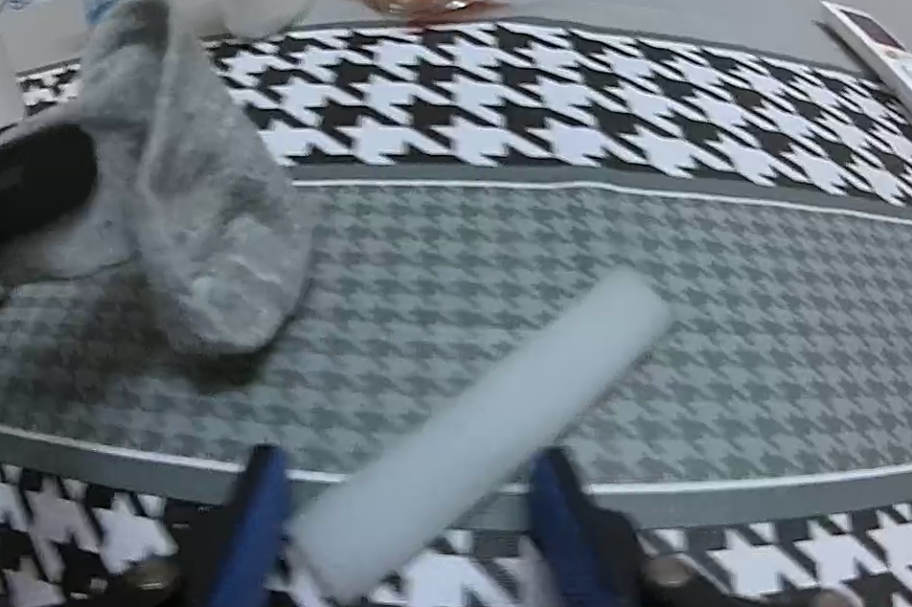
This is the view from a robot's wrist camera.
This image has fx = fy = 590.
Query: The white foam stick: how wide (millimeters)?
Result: approximately 20 mm
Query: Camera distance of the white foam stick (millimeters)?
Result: approximately 114 mm
